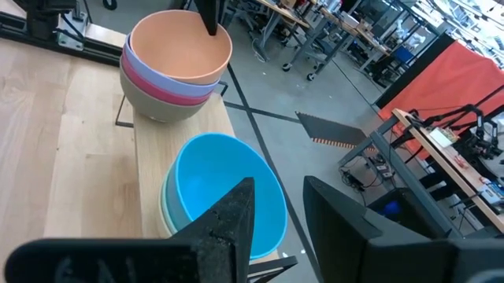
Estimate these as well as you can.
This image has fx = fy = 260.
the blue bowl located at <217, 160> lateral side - Left
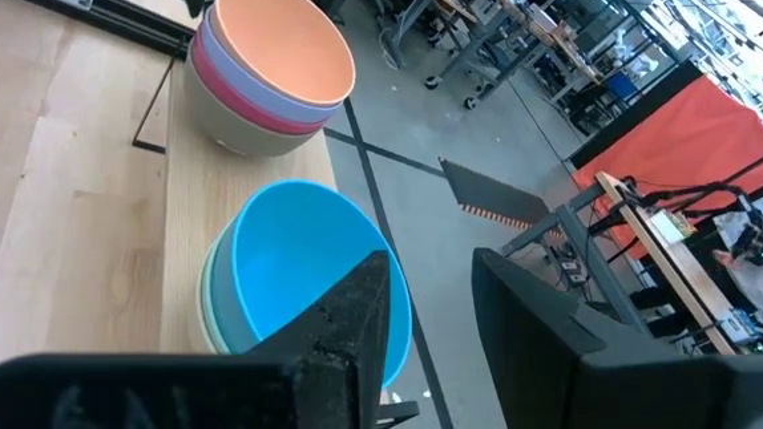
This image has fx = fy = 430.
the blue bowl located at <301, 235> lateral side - Left
